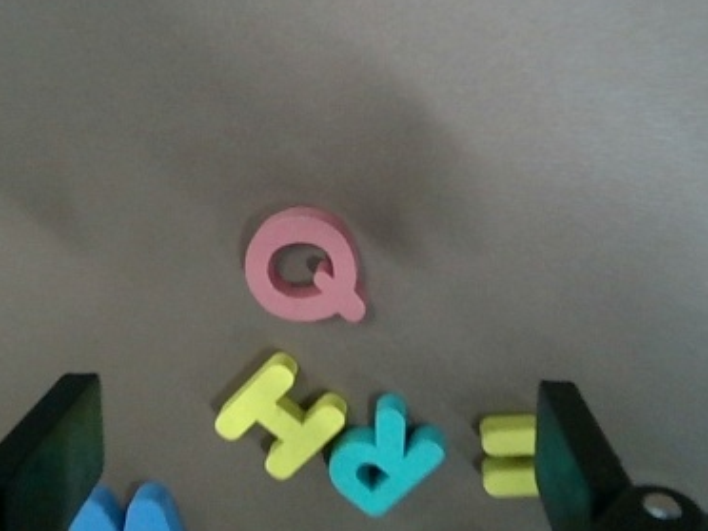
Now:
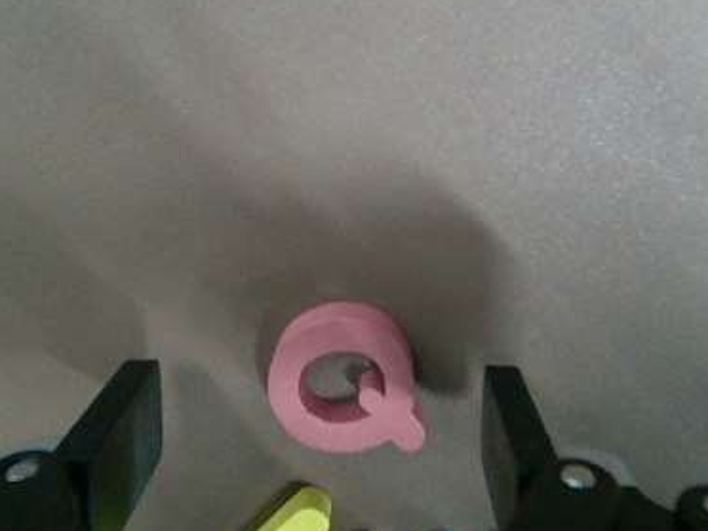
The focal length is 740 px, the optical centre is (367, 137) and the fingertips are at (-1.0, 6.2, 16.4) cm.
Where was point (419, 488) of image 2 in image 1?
[363, 352]
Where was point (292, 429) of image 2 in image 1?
[263, 302]
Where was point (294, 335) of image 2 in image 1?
[262, 231]
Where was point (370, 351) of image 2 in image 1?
[322, 243]
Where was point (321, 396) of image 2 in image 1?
[286, 278]
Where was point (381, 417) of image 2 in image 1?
[331, 294]
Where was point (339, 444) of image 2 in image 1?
[299, 315]
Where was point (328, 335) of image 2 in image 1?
[289, 231]
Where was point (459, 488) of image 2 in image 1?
[396, 354]
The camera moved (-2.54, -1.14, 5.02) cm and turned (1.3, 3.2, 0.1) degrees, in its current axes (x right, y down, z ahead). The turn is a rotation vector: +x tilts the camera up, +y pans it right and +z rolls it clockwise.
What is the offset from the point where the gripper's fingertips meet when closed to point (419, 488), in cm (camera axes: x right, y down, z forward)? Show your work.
In image 1: (363, 352)
Lens distortion: small
Without the rotation = (363, 352) rotated by (-1.3, -3.2, -0.1) degrees = (322, 371)
Parallax in y = 371 - 488 = -117 px
Pixels from centre = 371 - 137 = 234 px
Depth = (focal length × move down - pixels from centre × move ahead) / parallax = (740 × (-1.14) - 234 × 5.02) / (-117) = (-843.6 - 1174.68) / (-117) = -2018.28 / (-117) = 17.3 cm
Right of the camera = (x - centre x) × depth / focal length = (419 - 367) × 17.3 / 740 = 1.2 cm
Down from the camera = (y - centre y) × depth / focal length = (488 - 137) × 17.3 / 740 = 8.2 cm
From the fingertips = (right, down, depth) - fingertips = (1.2, 8.2, 17.3) - (-1.0, 6.2, 16.4) = (2.2, 2.0, 0.9) cm
Would closing now pinch that exact spot? no
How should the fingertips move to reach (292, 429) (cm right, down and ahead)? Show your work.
In image 1: (263, 302)
Lens distortion: small
Without the rotation = (263, 302) rotated by (-1.3, -3.2, -0.1) degrees = (220, 322)
Parallax in y = 322 - 429 = -107 px
Pixels from centre = 322 - 137 = 185 px
Depth = (focal length × move down - pixels from centre × move ahead) / parallax = (740 × (-1.14) - 185 × 5.02) / (-107) = (-843.6 - 928.7) / (-107) = -1772.3 / (-107) = 16.6 cm
Right of the camera = (x - centre x) × depth / focal length = (292 - 367) × 16.6 / 740 = -1.7 cm
Down from the camera = (y - centre y) × depth / focal length = (429 - 137) × 16.6 / 740 = 6.6 cm
From the fingertips = (right, down, depth) - fingertips = (-1.7, 6.6, 16.6) - (-1.0, 6.2, 16.4) = (-0.7, 0.4, 0.2) cm
Would closing now pinch that exact spot? yes
